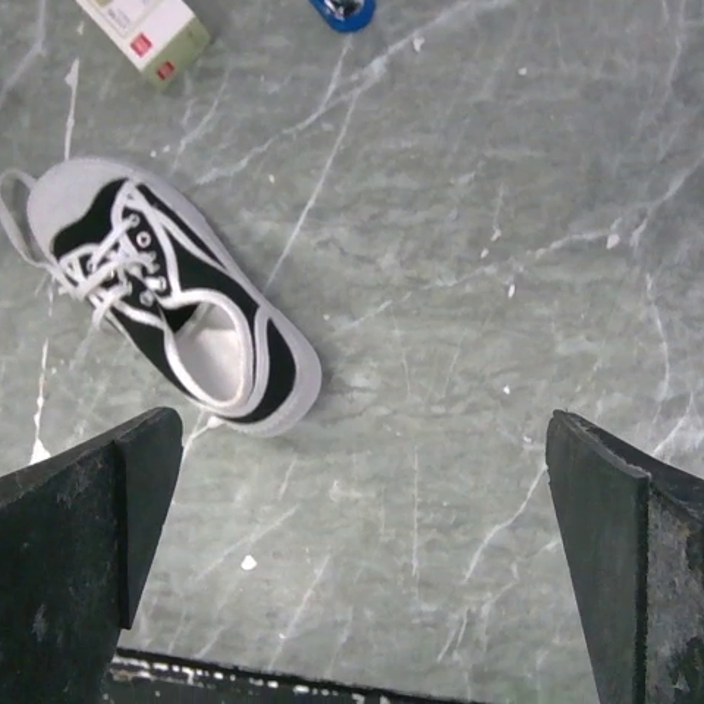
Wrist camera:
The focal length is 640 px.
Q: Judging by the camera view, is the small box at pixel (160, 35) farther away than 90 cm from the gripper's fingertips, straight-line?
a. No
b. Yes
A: a.
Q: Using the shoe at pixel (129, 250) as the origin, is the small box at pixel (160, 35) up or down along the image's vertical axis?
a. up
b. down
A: a.
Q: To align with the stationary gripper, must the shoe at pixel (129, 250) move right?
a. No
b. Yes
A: b.
